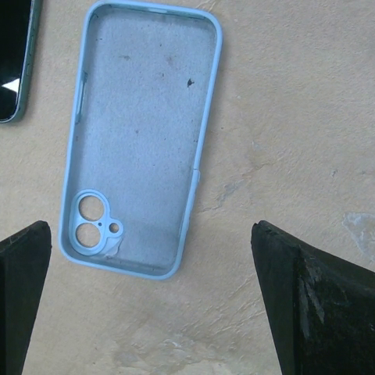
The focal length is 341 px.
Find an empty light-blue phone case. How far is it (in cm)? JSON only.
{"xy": [145, 117], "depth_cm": 19.6}
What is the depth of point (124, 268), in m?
0.207
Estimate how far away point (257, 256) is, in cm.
14.3
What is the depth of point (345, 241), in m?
0.191
